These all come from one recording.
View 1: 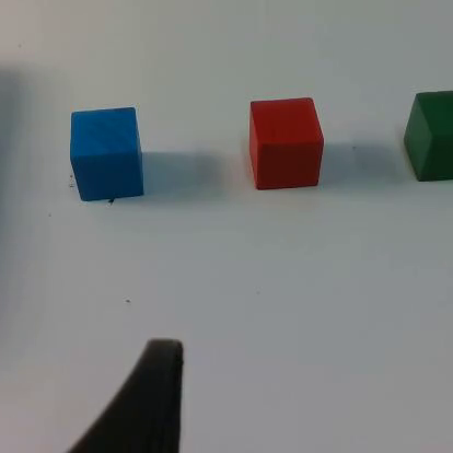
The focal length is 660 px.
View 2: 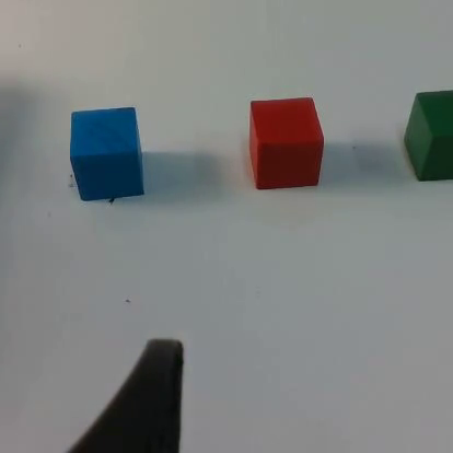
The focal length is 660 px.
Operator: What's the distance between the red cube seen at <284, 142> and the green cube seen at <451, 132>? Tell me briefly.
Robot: roughly 11.7 cm
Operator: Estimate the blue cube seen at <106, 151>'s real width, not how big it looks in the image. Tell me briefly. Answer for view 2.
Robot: That'd be about 4.9 cm.
